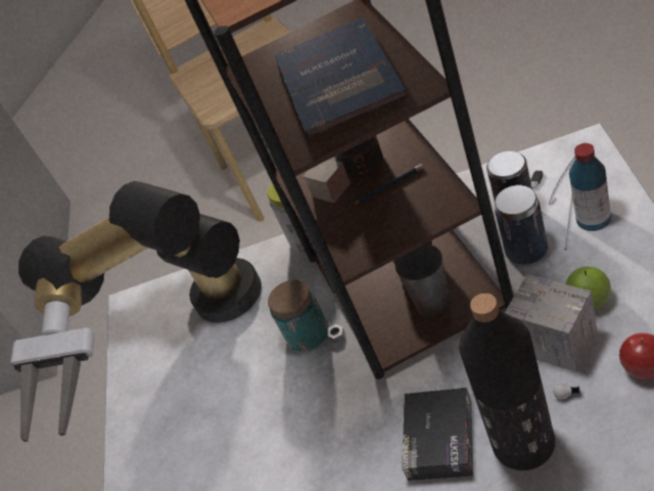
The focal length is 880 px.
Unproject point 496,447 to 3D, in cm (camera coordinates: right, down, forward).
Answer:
(22.8, 27.2, 118.8)

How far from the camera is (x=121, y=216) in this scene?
4.564 ft

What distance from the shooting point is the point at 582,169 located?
4.483ft

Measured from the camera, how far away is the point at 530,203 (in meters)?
1.365

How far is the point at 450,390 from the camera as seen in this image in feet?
4.205

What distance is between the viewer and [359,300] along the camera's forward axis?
149.0 cm

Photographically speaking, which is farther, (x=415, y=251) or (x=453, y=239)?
(x=453, y=239)

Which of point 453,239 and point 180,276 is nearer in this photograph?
point 453,239

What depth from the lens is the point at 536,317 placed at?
1248mm

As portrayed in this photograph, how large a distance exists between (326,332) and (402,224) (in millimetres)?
277

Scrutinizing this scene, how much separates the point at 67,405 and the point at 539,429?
70.4cm

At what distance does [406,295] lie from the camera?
1.466 meters

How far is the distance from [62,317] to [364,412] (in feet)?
1.693

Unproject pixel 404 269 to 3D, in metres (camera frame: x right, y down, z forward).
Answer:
(0.121, 0.038, 1.385)

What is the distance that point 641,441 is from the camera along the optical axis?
117.8cm

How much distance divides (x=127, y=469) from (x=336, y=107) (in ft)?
2.254

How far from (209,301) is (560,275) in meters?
0.601

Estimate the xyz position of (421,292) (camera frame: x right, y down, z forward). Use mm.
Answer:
(145, 71, 1350)

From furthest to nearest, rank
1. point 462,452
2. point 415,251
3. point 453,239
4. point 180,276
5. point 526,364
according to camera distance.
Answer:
point 180,276 > point 453,239 > point 415,251 > point 462,452 > point 526,364

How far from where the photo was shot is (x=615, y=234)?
4.685 feet

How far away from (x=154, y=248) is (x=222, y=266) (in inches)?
5.82

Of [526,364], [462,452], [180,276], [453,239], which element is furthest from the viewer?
[180,276]

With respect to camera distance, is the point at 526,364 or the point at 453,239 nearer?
the point at 526,364
